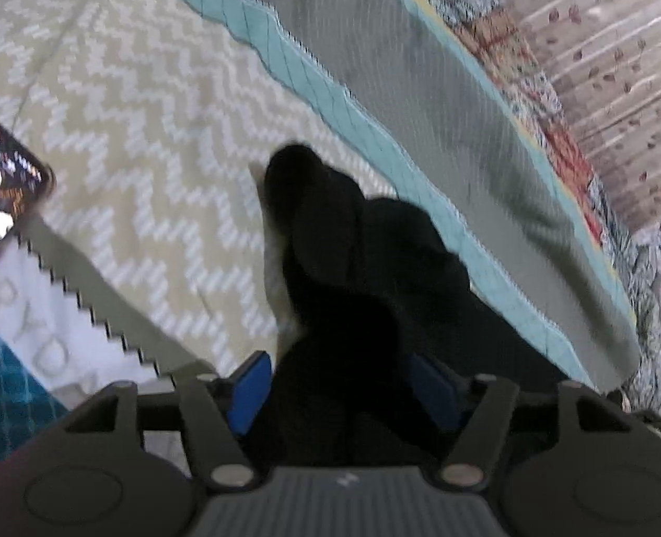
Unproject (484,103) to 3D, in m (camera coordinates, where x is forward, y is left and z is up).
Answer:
(0.536, -0.238, 0.259)

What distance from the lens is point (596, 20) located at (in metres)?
0.811

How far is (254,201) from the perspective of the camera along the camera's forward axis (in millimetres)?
251

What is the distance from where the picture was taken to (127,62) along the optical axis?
0.231 m

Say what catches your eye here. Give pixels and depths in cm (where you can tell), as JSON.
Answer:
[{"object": "grey-teal quilt", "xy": [415, 93], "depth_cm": 51.2}, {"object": "chevron-patterned beige cover", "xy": [128, 119], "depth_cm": 20.9}, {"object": "black pants", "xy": [363, 276]}]

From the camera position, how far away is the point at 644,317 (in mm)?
881

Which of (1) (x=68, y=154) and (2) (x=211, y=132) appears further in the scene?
(2) (x=211, y=132)

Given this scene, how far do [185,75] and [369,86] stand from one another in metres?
0.265

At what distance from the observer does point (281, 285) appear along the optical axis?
0.235 metres

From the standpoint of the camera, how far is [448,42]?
1.732 feet

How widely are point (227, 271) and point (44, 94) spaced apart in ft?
0.537

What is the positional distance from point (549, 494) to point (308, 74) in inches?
16.65

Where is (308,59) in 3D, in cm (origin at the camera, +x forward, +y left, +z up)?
(39.9, 2.8, 23.7)

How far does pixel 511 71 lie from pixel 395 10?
18.72 inches

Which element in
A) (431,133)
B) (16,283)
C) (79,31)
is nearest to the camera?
(16,283)

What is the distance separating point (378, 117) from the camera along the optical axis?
446 mm

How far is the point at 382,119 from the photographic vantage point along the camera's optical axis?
0.450 metres

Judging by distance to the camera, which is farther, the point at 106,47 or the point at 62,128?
the point at 106,47
